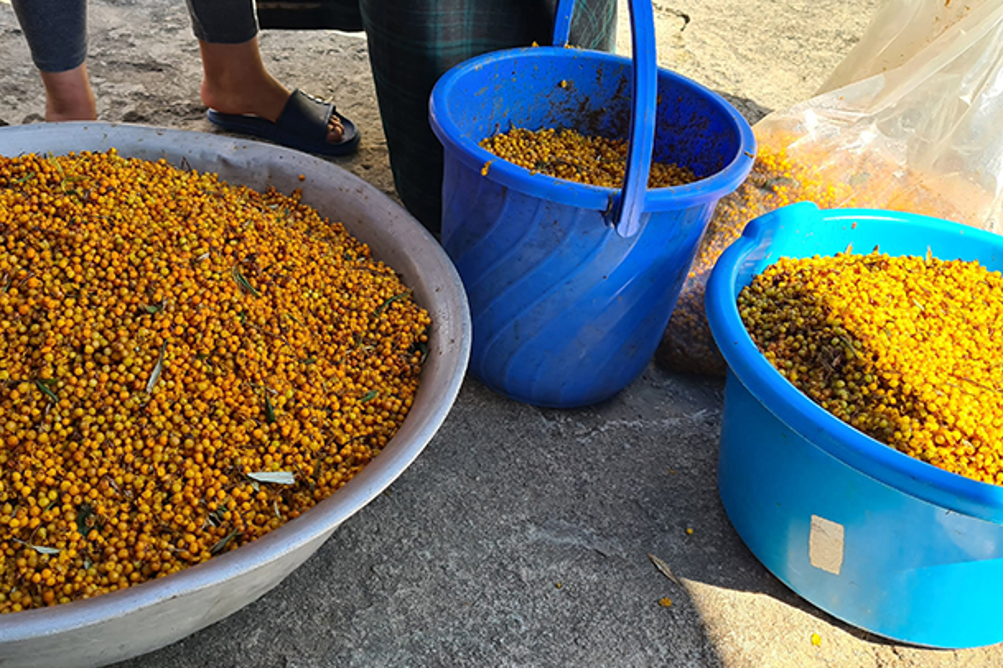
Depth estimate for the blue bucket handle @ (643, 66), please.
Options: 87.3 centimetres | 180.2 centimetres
87.3 centimetres
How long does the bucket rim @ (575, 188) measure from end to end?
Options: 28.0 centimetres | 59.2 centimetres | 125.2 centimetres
28.0 centimetres
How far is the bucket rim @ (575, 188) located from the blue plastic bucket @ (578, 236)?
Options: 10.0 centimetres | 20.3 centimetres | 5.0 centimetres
5.0 centimetres
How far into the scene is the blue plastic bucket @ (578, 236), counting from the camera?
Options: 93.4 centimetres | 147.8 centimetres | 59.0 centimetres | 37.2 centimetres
93.4 centimetres
